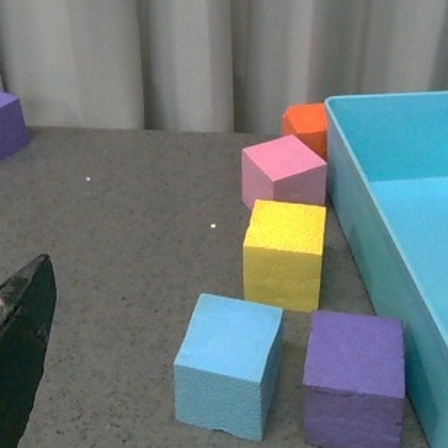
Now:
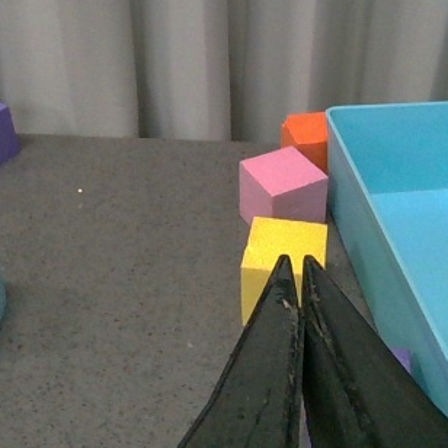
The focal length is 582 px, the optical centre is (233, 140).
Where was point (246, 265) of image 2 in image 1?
[248, 244]
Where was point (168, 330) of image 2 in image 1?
[173, 308]
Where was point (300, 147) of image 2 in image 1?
[300, 136]
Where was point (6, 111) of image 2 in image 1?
[16, 103]
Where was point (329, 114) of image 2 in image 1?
[328, 104]
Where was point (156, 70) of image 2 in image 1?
[161, 63]
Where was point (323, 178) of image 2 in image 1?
[322, 164]
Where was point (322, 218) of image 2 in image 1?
[321, 202]
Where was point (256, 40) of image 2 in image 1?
[258, 34]
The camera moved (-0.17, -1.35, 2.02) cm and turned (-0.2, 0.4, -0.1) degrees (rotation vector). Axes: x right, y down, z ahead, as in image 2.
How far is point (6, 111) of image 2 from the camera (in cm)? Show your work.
Same point in image 1: (16, 103)
Lens distortion: small
With the camera's turn undone = (16, 103) rotated by (0.2, -0.4, 0.1) degrees = (11, 100)
Shift in y = 100 - 111 = -11 px
Pixels from centre = 100 - 140 = -40 px
Depth = (focal length * move down - pixels from centre * move ahead) / shift = (582 * (-1.35) - (-40) * 2.02) / (-11) = (-785.7 - (-80.8)) / (-11) = -704.9 / (-11) = 64.1 cm
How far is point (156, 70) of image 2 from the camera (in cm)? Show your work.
Same point in image 1: (161, 63)
Lens distortion: small
With the camera's turn undone = (161, 63) rotated by (0.2, -0.4, 0.1) degrees = (157, 61)
Shift in y = 61 - 70 = -9 px, too small to triangulate
Estimated depth ≈ 67.2 cm
